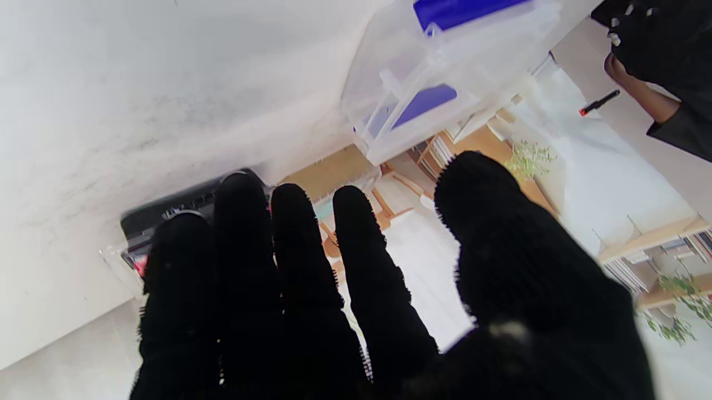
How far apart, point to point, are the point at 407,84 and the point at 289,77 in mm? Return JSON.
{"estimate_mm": 94}
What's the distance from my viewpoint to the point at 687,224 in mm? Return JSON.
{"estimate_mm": 838}
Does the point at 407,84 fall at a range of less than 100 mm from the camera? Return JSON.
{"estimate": false}
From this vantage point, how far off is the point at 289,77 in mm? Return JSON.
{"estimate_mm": 239}
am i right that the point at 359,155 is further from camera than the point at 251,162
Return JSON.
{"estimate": true}
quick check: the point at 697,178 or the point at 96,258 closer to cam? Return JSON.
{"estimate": "point at 96,258"}
